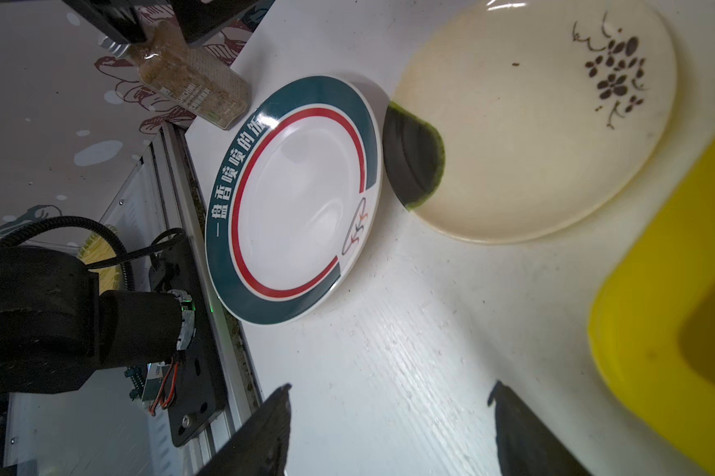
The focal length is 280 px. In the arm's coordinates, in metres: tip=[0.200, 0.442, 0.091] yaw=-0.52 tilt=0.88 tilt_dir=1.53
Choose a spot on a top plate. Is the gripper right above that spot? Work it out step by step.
Top plate: at (297, 185)
Going straight down, the gripper lands at: (455, 370)
Gap right in the picture ≈ -0.132 m
Gap up in the picture ≈ 0.138 m
Picture right, in the arm's axes = (cos(yaw), sin(yaw)) = (cos(-0.52), sin(-0.52)) = (0.868, -0.497)
Picture up, in the arm's axes = (-sin(yaw), cos(yaw)) = (0.497, 0.868)
Move = gap right · picture right + gap up · picture up = -0.132 · (0.868, -0.497) + 0.138 · (0.497, 0.868) = (-0.046, 0.185) m
Goal = tip + move = (0.200, 0.442) + (-0.046, 0.185) = (0.154, 0.627) m
Distance to move = √((-0.046)² + 0.185²) = 0.191 m
Lined up (within 0.02 m)? 0.191 ≥ 0.02, so no
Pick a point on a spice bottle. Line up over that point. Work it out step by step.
Spice bottle: at (182, 72)
Going straight down, the gripper lands at: (455, 370)
Gap right in the picture ≈ -0.227 m
Gap up in the picture ≈ 0.245 m
Picture right, in the arm's axes = (cos(yaw), sin(yaw)) = (cos(-0.52), sin(-0.52)) = (0.868, -0.497)
Picture up, in the arm's axes = (-sin(yaw), cos(yaw)) = (0.497, 0.868)
Move = gap right · picture right + gap up · picture up = -0.227 · (0.868, -0.497) + 0.245 · (0.497, 0.868) = (-0.075, 0.325) m
Goal = tip + move = (0.200, 0.442) + (-0.075, 0.325) = (0.125, 0.767) m
Distance to move = √((-0.075)² + 0.325²) = 0.334 m
Lined up before moving (within 0.02 m)? 0.334 ≥ 0.02, so no
